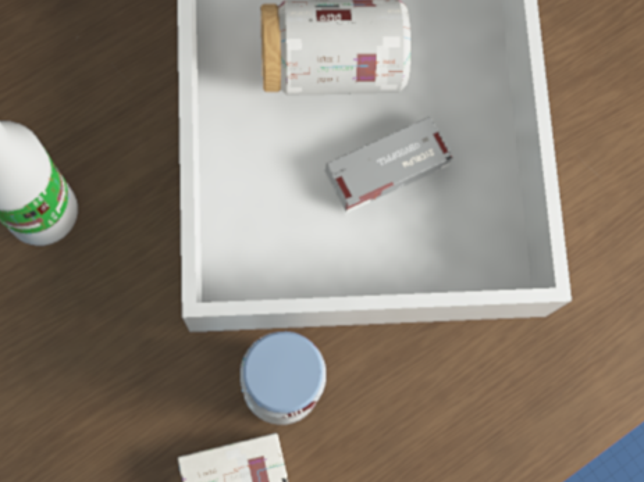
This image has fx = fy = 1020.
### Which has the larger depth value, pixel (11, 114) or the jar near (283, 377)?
Pixel (11, 114)

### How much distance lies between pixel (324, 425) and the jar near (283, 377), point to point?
Roughly 11.9 cm

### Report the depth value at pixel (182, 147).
Roughly 80.3 cm

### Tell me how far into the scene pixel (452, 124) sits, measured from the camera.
Roughly 89.7 cm

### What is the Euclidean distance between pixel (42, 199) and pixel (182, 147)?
Roughly 11.6 cm

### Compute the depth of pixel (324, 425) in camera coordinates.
Roughly 83.3 cm

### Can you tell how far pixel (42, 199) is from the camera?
Roughly 75.9 cm

